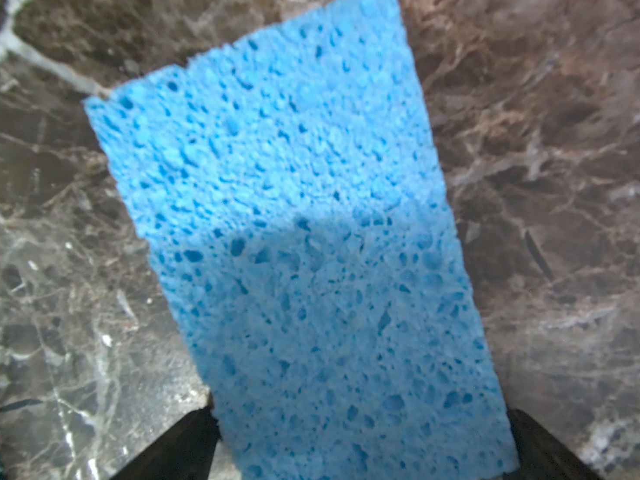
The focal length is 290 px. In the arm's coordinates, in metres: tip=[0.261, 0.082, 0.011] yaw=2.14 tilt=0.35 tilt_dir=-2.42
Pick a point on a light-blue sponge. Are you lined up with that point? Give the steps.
Light-blue sponge: pixel (292, 225)
Spot straight below the gripper: (350, 426)
Gap right in the picture: about -0.015 m
Gap up in the picture: about 0.060 m
Picture right, in the arm's axes = (cos(yaw), sin(yaw)) = (cos(2.14), sin(2.14)) = (-0.539, 0.842)
Picture up, in the arm's axes = (-sin(yaw), cos(yaw)) = (-0.842, -0.539)
Move = gap right * picture right + gap up * picture up = -0.015 * (-0.539, 0.842) + 0.060 * (-0.842, -0.539) = (-0.042, -0.045) m
New position = tip + move = (0.261, 0.082) + (-0.042, -0.045) = (0.219, 0.037) m
Distance to move = sqrt((-0.042)^2 + (-0.045)^2) = 0.062 m
Lined up (within 0.02 m)? 0.062 >= 0.02, so no
